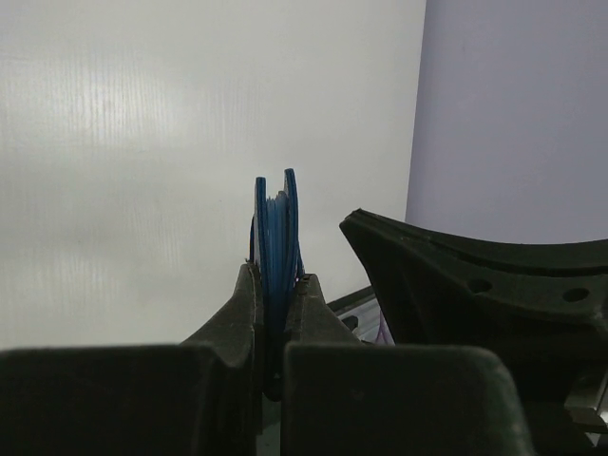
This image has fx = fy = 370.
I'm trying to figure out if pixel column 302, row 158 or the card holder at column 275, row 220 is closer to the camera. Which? the card holder at column 275, row 220
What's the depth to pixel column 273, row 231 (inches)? 4.9 inches
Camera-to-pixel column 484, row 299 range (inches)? 5.5 inches
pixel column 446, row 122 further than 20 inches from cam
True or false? true
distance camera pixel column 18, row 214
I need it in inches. 10.8 inches
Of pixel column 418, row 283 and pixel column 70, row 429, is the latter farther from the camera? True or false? false
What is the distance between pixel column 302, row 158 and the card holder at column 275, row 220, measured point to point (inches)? 15.4 inches
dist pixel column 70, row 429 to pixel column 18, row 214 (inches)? 12.5 inches
